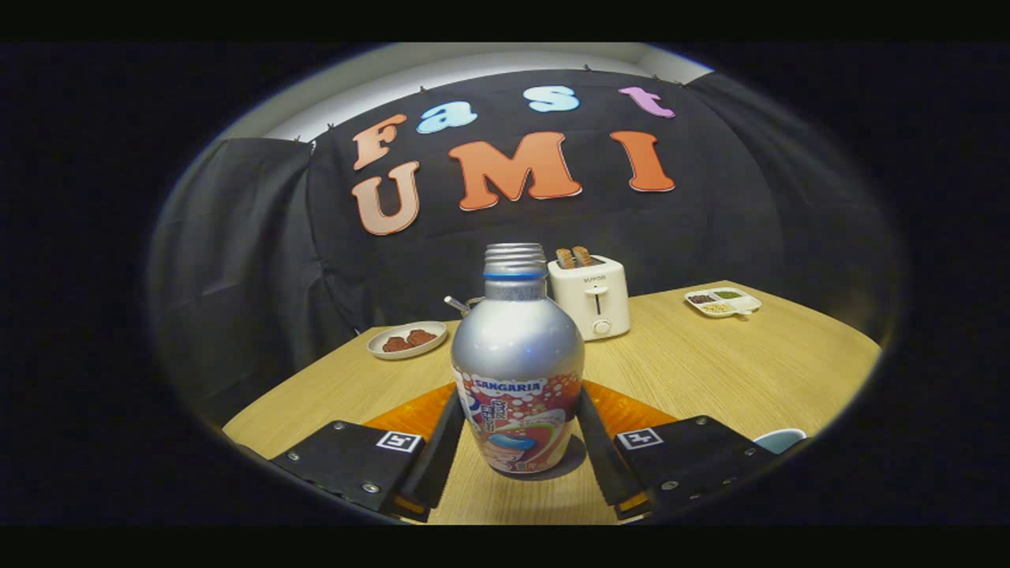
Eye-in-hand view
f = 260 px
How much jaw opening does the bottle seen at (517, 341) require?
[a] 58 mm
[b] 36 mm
a
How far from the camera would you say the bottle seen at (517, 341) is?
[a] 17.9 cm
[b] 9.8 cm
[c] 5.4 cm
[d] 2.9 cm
b
